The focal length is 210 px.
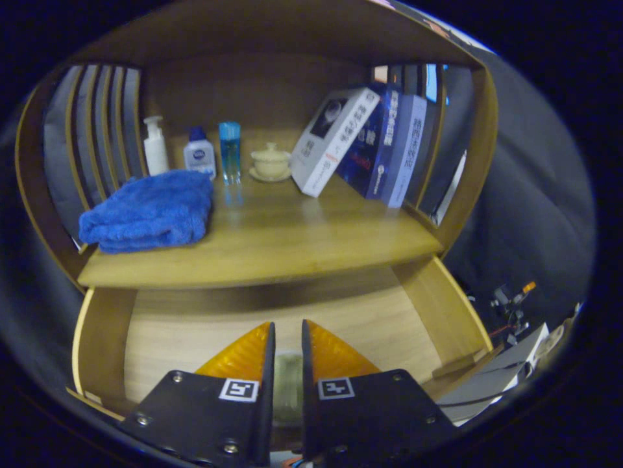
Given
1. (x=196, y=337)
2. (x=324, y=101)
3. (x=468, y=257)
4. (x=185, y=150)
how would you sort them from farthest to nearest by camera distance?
(x=468, y=257) → (x=324, y=101) → (x=185, y=150) → (x=196, y=337)

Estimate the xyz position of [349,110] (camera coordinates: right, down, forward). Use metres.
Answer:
(0.068, -0.233, 0.290)

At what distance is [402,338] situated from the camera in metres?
0.278

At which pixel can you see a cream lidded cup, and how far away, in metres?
[270, 162], 0.368 metres

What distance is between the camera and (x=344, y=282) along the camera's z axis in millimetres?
369

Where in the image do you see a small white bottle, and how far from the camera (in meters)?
[200, 154], 0.345 meters

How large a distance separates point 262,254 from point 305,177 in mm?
192

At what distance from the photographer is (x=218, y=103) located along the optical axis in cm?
34.0

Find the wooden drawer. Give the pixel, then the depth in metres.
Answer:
(175,338), 0.225 metres

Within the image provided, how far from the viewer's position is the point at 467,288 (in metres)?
0.987

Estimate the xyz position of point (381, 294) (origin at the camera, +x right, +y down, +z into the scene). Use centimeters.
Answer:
(12.7, 12.2, 35.3)

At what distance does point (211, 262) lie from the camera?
21.3cm

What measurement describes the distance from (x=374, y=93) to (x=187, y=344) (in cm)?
53.5

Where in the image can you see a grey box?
(503, 374)

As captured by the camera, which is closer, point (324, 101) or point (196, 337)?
point (196, 337)

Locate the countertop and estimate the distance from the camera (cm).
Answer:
(272, 250), 24.5 cm

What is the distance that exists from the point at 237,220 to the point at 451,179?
1.012 metres

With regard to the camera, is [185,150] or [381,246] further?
[185,150]

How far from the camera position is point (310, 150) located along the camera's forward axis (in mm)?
376

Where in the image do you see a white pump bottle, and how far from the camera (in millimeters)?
[154, 146], 291 millimeters

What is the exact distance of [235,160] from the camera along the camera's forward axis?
14.72 inches

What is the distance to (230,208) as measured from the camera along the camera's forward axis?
1.028ft

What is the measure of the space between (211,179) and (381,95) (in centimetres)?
38.0
